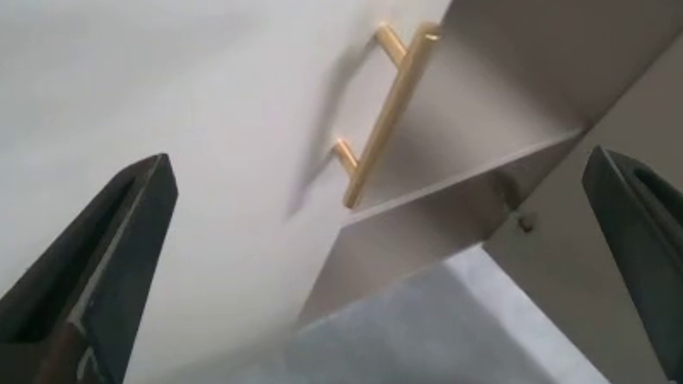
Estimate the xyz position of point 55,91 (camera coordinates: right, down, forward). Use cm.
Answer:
(-10.8, -3.8, 20.9)

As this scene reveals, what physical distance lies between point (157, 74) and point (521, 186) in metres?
0.651

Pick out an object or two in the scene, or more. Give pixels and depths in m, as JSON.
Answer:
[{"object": "brass handle", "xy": [386, 111], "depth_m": 0.302}]

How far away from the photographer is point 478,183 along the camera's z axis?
0.861 meters

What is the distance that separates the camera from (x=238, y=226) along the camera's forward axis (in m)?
0.382

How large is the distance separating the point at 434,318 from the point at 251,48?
760 mm

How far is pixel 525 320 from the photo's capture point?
0.968 meters

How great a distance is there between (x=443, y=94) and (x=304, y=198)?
30.5 cm

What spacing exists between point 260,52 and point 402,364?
2.364 ft

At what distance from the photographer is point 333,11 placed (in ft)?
0.831

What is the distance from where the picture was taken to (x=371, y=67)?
0.309 meters

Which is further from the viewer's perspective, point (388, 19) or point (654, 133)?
point (654, 133)

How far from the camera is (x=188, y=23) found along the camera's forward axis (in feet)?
0.709

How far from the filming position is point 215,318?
1.696 feet

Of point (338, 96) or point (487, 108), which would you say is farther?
point (487, 108)

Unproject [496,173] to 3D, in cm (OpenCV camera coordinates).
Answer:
(22.8, -2.8, 81.7)

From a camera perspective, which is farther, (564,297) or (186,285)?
(564,297)

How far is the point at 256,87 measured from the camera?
270mm
